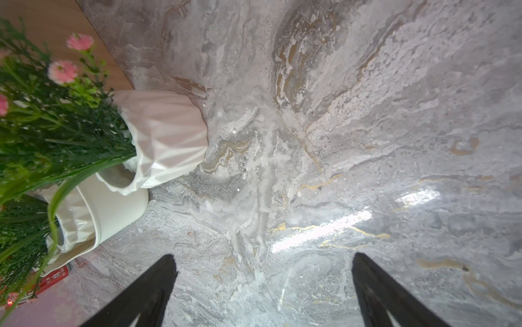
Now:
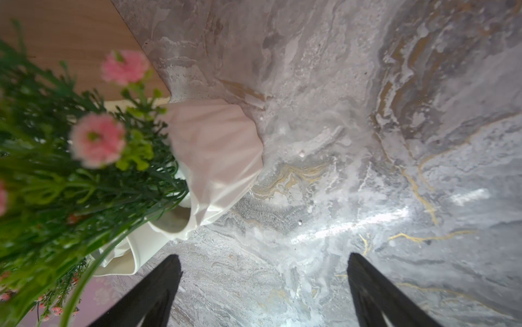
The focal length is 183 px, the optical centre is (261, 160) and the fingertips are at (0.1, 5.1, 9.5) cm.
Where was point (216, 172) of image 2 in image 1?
[160, 136]
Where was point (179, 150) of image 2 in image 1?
[127, 115]
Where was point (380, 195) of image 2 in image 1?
[286, 156]
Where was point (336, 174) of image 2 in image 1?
[258, 144]
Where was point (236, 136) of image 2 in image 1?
[180, 115]
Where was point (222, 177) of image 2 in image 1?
[165, 141]
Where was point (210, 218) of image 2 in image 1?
[157, 177]
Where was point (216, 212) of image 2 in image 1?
[161, 171]
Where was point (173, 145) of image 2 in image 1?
[122, 109]
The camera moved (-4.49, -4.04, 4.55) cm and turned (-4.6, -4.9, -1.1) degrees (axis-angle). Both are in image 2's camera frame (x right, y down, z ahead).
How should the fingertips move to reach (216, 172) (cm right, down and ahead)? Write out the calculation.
Match in image 1: (160, 136)
Lens distortion: small
With the camera's turn undone = (160, 136) rotated by (4.6, 4.9, 1.1) degrees = (179, 120)
Shift in y = 120 − 172 = -52 px
Pixels from centre = 120 − 160 = -40 px
Depth = (focal length × move down − pixels from centre × move ahead) ÷ shift = (183 × (-4.04) − (-40) × 4.55) ÷ (-52) = (-739.32 − (-182)) ÷ (-52) = -557.32 ÷ (-52) = 10.7 cm
Right of the camera = (x − centre x) × depth ÷ focal length = (216 − 261) × 10.7 ÷ 183 = -2.6 cm
Down from the camera = (y − centre y) × depth ÷ focal length = (172 − 160) × 10.7 ÷ 183 = 0.7 cm
Offset = (right, down, depth) − fingertips = (-2.6, 0.7, 10.7) − (0.1, 5.1, 9.5) = (-2.7, -4.4, 1.2) cm
Between the fingers? no
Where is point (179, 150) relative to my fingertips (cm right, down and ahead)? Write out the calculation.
Match in image 1: (127, 115)
Lens distortion: small
With the camera's turn undone = (127, 115) rotated by (4.6, 4.9, 1.1) degrees = (148, 100)
Shift in y = 100 − 150 = -50 px
Pixels from centre = 100 − 160 = -60 px
Depth = (focal length × move down − pixels from centre × move ahead) ÷ shift = (183 × (-4.04) − (-60) × 4.55) ÷ (-50) = (-739.32 − (-273)) ÷ (-50) = -466.32 ÷ (-50) = 9.3 cm
Right of the camera = (x − centre x) × depth ÷ focal length = (179 − 261) × 9.3 ÷ 183 = -4.2 cm
Down from the camera = (y − centre y) × depth ÷ focal length = (150 − 160) × 9.3 ÷ 183 = -0.5 cm
Offset = (right, down, depth) − fingertips = (-4.2, -0.5, 9.3) − (0.1, 5.1, 9.5) = (-4.3, -5.6, -0.2) cm
Between the fingers? no
